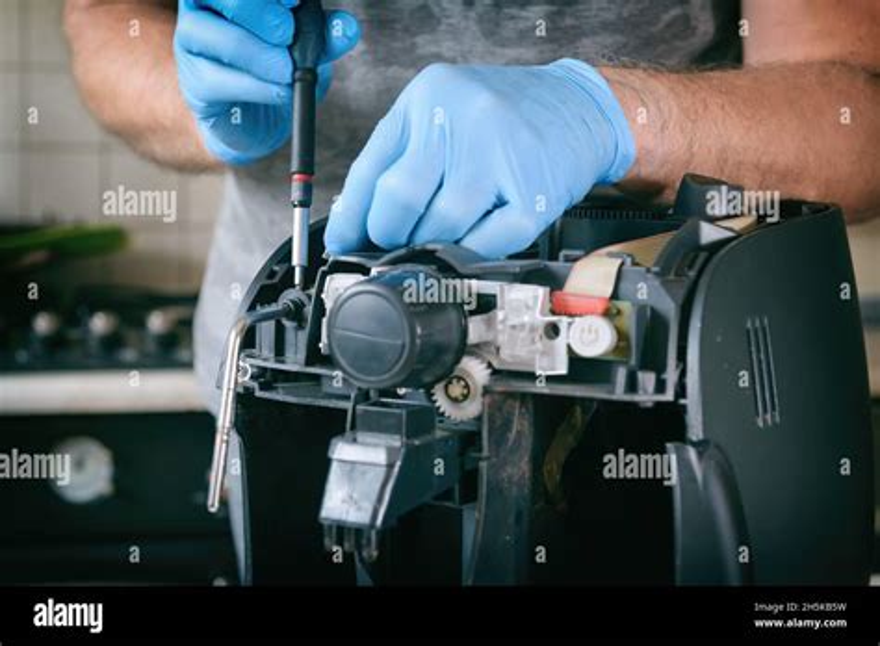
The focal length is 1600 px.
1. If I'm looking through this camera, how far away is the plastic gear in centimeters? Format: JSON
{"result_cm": 62.6}
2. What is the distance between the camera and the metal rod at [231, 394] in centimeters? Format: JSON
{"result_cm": 63.6}
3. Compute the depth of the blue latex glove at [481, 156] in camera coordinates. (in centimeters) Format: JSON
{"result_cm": 76.0}
